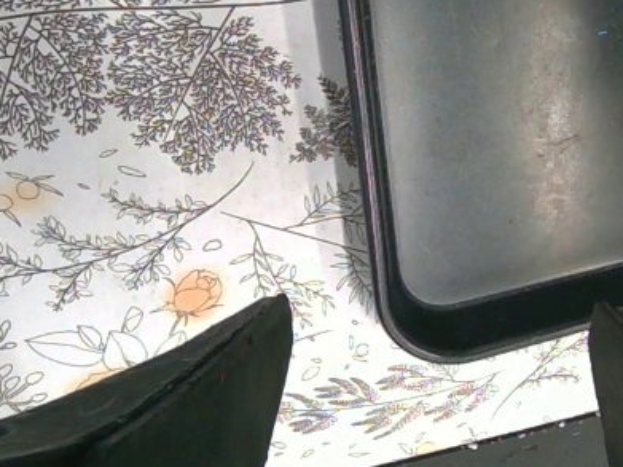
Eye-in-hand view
What's the distance from my viewpoint to the point at 32,128?
A: 0.51 metres B: 0.25 metres
=> B: 0.25 metres
depth from camera for the point at 70,207
A: 0.94 metres B: 0.49 metres C: 0.26 metres
=> C: 0.26 metres
Estimate the distance between the camera and the point at 587,94.
A: 0.14 metres B: 0.28 metres
=> B: 0.28 metres
Quick one: depth of the point at 266,243?
A: 0.19 metres B: 0.27 metres
=> B: 0.27 metres
